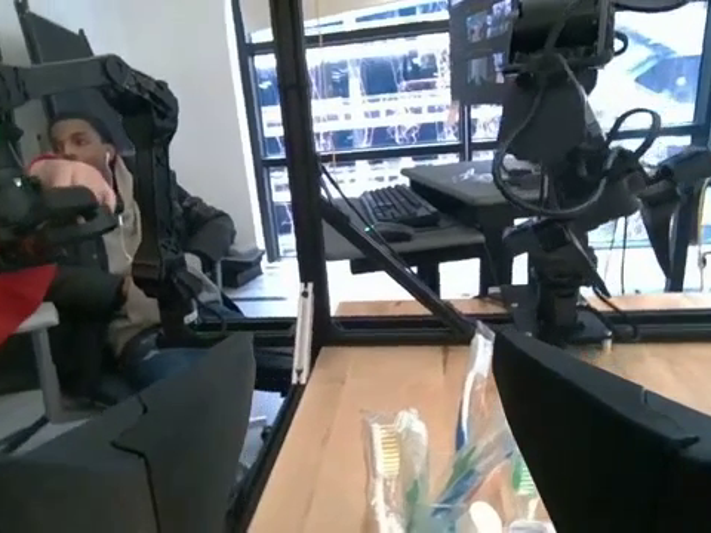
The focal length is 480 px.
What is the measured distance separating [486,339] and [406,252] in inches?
24.96

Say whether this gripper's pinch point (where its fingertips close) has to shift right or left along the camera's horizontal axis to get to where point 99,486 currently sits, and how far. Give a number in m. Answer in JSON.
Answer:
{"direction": "left", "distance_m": 0.032}

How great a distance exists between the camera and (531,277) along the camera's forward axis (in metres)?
0.74

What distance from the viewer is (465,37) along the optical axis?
1340mm

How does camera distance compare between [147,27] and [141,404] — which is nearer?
[141,404]

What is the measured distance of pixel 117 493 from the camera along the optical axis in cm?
5.0

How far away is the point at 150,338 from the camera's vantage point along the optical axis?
49.15 inches

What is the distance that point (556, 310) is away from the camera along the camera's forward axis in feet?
2.30

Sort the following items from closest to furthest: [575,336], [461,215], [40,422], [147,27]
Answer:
[575,336] < [461,215] < [40,422] < [147,27]

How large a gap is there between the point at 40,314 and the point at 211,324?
1.922ft

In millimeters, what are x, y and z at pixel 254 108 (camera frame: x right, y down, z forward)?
(-735, -1142, 3436)

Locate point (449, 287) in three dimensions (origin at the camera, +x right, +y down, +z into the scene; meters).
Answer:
(0.212, 0.048, 1.095)

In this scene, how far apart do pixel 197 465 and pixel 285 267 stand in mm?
3571

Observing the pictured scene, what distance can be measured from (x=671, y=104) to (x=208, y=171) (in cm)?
319.4

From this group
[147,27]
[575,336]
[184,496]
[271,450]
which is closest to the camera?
[184,496]

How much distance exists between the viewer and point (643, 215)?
0.44m

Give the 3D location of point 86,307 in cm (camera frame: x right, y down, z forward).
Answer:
(-69.7, 10.6, 121.0)

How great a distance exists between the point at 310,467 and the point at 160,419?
1.558 ft

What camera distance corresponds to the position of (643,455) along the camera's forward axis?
0.06 m

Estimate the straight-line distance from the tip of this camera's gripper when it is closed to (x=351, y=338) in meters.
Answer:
0.65

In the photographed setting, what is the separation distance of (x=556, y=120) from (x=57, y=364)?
4.562 feet

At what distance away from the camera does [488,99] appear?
1.25 meters

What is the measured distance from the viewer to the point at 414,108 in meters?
3.43

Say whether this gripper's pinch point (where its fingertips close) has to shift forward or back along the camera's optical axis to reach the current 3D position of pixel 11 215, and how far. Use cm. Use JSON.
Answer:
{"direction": "forward", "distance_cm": 28.1}

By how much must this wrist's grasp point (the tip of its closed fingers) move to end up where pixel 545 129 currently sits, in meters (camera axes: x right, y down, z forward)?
(0.149, -0.131, 0.288)

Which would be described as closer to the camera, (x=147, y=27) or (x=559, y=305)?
(x=559, y=305)

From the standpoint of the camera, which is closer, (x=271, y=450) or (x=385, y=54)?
(x=271, y=450)
